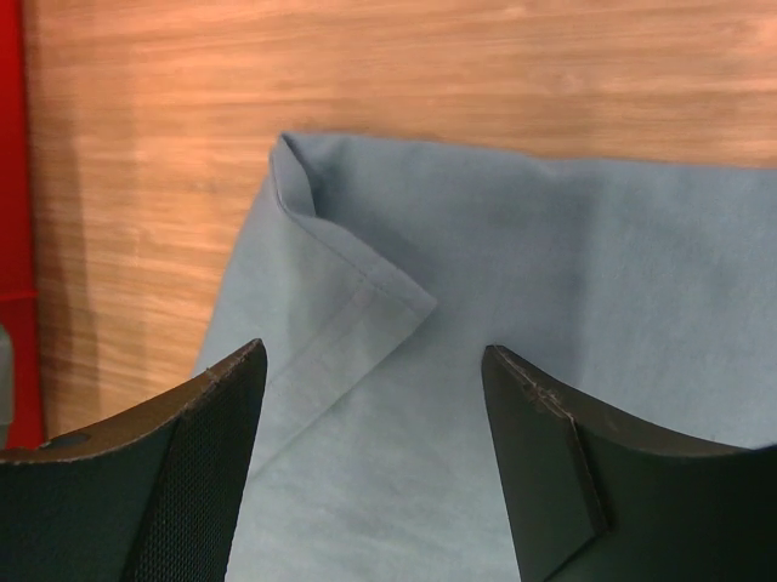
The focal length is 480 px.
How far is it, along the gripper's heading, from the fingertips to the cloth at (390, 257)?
30 millimetres

